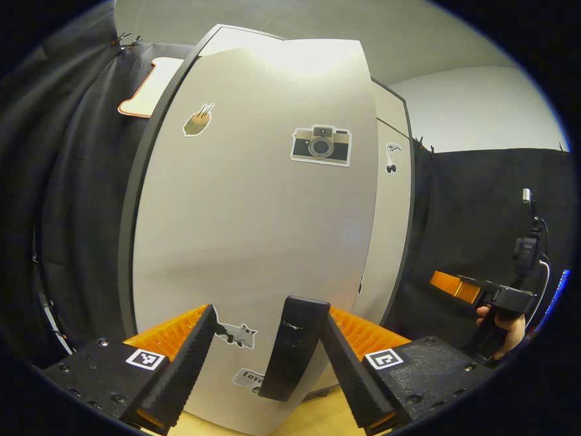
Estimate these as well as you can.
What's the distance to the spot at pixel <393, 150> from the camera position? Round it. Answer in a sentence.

The z-distance from the camera to the spot at pixel <393, 150> is 40 centimetres.

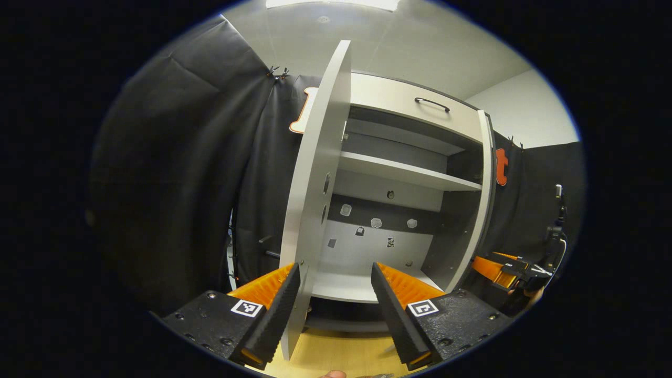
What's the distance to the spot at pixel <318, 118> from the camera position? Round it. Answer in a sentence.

The z-distance from the camera to the spot at pixel <318, 118> is 14 centimetres.

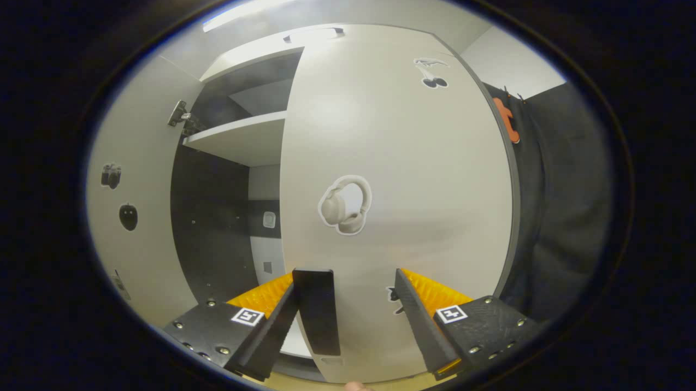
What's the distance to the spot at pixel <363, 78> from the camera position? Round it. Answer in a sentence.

The z-distance from the camera to the spot at pixel <363, 78> is 15 centimetres.

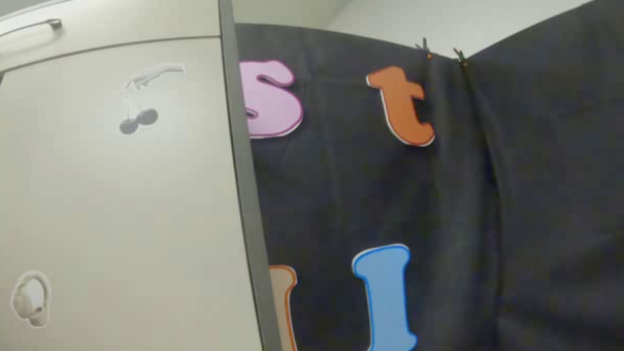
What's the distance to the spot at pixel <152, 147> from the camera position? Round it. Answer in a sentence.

The z-distance from the camera to the spot at pixel <152, 147> is 25 centimetres.

